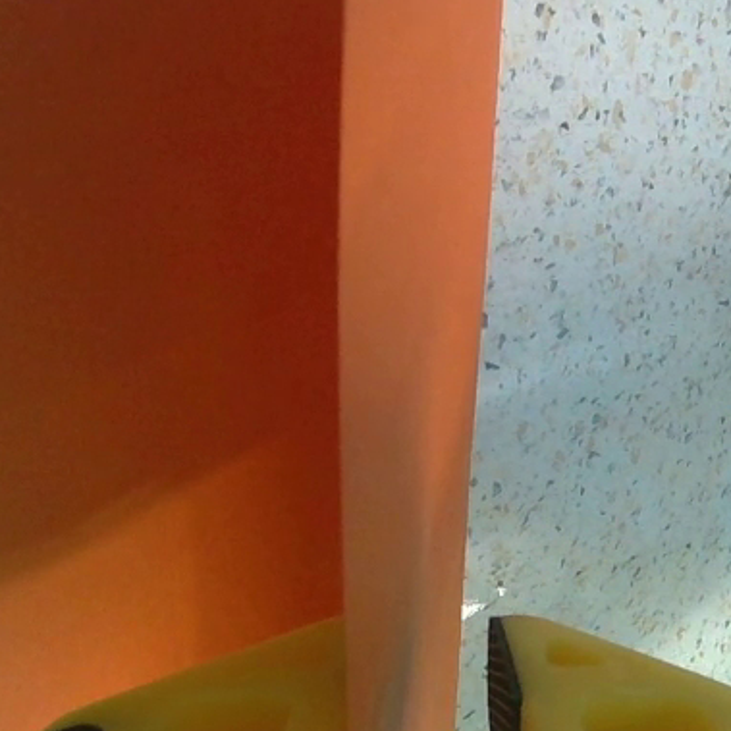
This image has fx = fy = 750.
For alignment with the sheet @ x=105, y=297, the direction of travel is left.
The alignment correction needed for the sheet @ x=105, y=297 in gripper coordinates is 0.042 m left and 0.039 m up.
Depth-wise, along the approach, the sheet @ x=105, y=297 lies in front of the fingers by 0.019 m.
